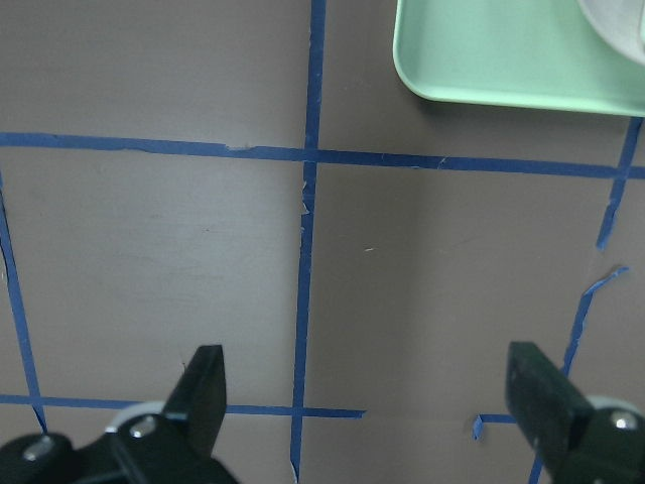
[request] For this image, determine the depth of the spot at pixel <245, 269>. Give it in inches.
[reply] 15.0
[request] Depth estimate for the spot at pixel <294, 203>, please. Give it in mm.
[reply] 364
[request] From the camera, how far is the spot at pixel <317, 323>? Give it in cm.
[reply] 40.1
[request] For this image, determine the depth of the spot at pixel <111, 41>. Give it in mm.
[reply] 322
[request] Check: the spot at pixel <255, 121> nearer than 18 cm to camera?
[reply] nope
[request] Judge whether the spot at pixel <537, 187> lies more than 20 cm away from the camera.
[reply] yep
